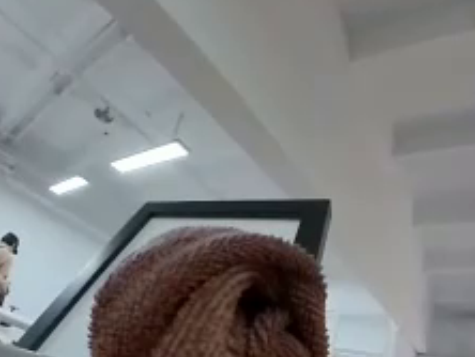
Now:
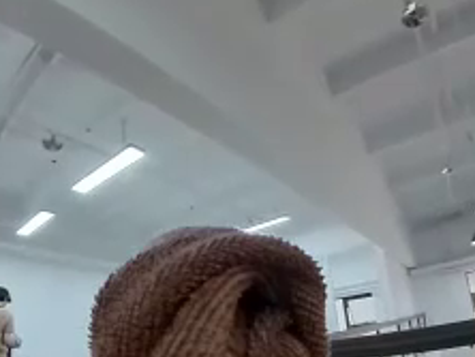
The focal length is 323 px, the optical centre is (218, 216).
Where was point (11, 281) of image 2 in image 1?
[28, 232]
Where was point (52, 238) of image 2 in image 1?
[80, 204]
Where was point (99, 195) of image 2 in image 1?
[135, 178]
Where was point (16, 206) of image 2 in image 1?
[57, 163]
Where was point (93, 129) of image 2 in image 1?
[151, 114]
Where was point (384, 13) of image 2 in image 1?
[469, 85]
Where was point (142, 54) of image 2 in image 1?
[198, 47]
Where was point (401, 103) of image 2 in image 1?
[461, 183]
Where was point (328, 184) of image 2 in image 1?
[359, 242]
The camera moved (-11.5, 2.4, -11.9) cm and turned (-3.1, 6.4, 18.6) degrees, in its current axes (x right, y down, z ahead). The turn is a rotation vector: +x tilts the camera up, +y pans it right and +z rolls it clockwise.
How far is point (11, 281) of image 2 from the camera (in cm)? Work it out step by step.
Match in image 1: (28, 232)
Lens distortion: too large to triangulate
Depth ≈ 548.0 cm
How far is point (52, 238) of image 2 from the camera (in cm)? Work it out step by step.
Match in image 1: (80, 204)
Lens distortion: too large to triangulate
Depth ≈ 629.2 cm
